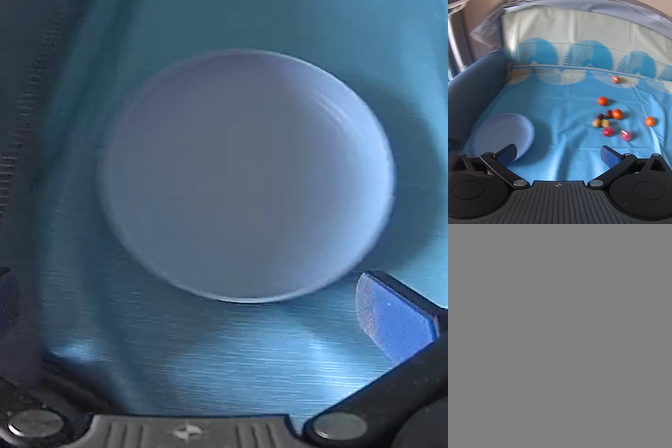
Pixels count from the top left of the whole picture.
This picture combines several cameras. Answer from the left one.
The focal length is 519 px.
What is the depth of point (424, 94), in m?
0.392
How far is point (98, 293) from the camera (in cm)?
31.1
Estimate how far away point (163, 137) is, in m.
0.369
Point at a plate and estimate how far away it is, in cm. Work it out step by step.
Pixel: (249, 185)
Edges: (97, 175), (395, 175)
Apparent span = 395 - 97 = 298 px
Physical span: about 20.0 cm
Distance from the camera = focal length * physical span / apparent span = 519 * 20.0 / 298 = 34.8 cm
